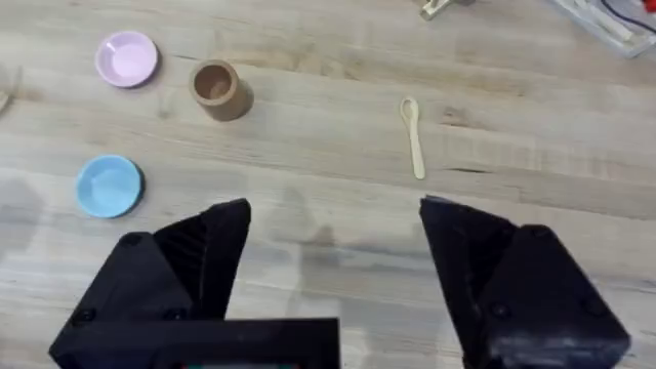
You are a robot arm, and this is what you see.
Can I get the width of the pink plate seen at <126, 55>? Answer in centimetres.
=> ~8.0 centimetres
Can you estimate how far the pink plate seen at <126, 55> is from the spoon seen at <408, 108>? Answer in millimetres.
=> ~382 millimetres
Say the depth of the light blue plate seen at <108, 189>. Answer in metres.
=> ~0.469 metres
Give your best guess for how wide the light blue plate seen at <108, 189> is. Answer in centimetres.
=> ~8.0 centimetres
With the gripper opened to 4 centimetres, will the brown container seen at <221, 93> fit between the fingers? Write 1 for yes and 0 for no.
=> 0
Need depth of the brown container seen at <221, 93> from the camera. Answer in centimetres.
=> ~48.3 centimetres
